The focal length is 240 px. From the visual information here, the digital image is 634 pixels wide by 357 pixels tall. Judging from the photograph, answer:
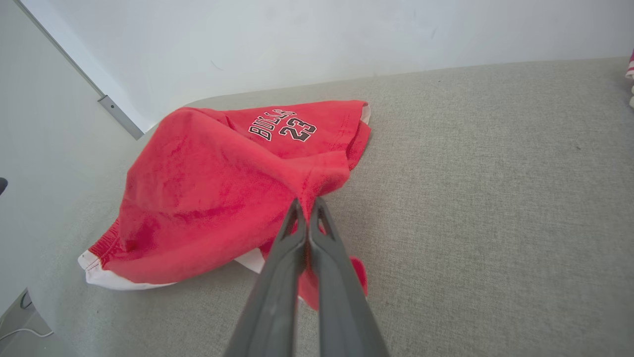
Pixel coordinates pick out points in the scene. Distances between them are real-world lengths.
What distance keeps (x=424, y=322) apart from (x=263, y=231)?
0.359 feet

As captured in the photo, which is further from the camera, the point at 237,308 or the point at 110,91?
the point at 110,91

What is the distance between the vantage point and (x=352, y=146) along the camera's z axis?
0.232 m

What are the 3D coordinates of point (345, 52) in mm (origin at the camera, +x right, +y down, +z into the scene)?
(61, -258, 511)

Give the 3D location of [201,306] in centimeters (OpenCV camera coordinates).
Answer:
(-9.2, 10.4, 19.1)

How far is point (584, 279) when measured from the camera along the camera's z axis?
0.123 meters

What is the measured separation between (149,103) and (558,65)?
1.154m

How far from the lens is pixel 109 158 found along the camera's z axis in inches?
36.65

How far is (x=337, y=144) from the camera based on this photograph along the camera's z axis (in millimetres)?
225

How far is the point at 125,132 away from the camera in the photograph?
0.990 meters

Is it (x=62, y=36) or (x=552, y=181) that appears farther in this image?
(x=62, y=36)

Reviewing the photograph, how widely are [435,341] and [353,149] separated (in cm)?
15.6

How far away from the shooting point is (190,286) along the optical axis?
0.676 feet

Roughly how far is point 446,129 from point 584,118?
0.106m

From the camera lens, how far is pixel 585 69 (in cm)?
23.6

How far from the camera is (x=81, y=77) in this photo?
0.845 metres

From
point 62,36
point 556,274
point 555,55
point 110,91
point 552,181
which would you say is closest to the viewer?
point 556,274
